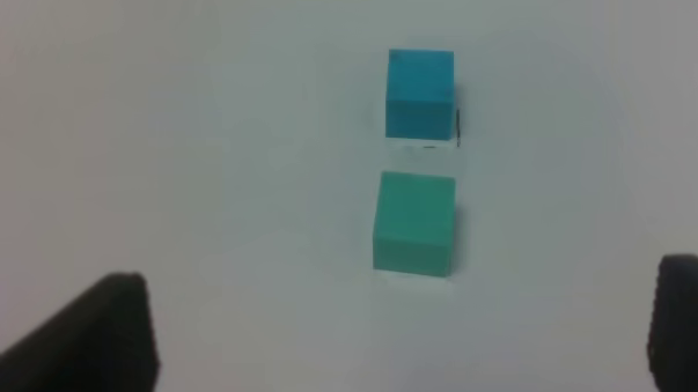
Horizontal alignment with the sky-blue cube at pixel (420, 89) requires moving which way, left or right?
right
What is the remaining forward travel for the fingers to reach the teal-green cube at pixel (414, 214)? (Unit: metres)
0.222 m
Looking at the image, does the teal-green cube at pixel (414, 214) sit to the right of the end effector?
yes
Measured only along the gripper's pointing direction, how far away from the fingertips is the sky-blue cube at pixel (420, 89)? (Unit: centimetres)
29.2 cm
